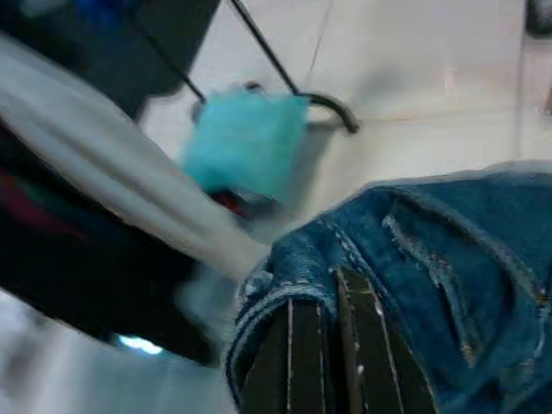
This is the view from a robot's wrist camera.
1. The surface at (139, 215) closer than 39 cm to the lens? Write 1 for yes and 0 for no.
0
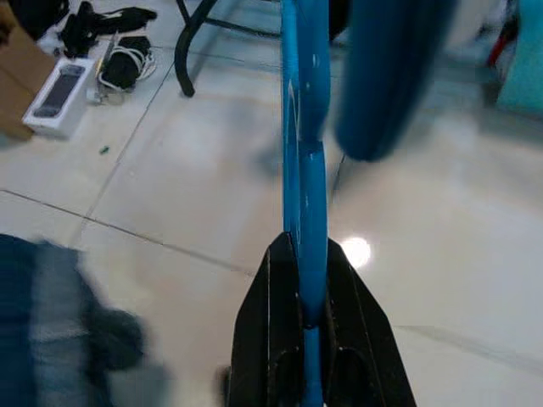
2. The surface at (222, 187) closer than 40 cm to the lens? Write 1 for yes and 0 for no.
0
